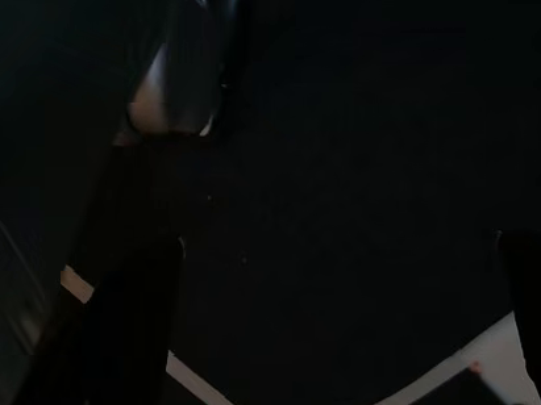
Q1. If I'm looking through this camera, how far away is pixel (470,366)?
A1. Estimated at 60.4 centimeters.

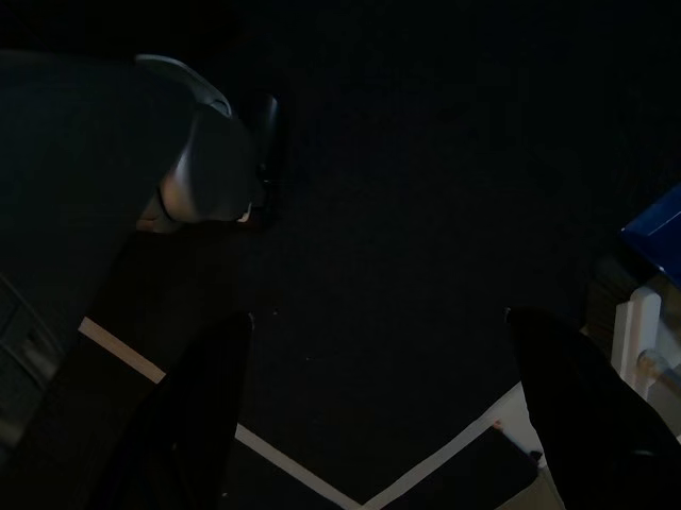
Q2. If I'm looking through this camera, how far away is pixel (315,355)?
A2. Estimated at 70.4 centimeters.

